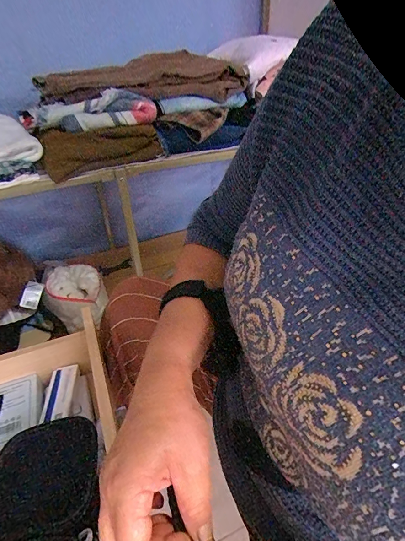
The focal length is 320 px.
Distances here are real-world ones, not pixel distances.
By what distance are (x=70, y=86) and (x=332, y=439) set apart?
2.685 ft

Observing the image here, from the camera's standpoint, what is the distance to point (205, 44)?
101.6 centimetres

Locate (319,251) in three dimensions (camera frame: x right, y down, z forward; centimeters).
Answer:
(7.3, -1.1, 20.1)

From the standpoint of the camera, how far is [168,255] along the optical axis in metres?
1.334

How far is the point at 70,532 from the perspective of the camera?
15.25 inches

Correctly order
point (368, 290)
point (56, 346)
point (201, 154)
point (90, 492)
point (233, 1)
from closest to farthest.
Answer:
point (368, 290)
point (90, 492)
point (56, 346)
point (201, 154)
point (233, 1)

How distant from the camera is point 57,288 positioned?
92.8 cm

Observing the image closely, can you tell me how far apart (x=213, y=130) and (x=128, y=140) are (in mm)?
195

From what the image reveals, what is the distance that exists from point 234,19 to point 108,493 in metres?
1.286

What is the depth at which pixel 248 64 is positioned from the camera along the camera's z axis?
0.790m

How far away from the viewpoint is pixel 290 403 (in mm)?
203

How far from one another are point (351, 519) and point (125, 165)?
68.0 centimetres

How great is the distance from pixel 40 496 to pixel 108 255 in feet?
3.037

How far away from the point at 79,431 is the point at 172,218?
941 mm

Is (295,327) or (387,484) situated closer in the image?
(387,484)

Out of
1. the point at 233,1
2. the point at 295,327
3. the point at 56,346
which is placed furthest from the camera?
the point at 233,1

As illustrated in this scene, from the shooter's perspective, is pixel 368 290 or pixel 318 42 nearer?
pixel 368 290

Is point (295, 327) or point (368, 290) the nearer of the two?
point (368, 290)

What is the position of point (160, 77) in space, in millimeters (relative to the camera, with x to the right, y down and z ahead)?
(-106, -490, 824)

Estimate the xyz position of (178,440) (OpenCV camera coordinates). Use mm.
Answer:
(-17, 116, 223)

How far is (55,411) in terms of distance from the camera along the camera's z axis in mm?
503

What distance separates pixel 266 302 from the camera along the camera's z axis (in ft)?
0.753

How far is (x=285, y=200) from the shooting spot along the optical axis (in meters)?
0.228
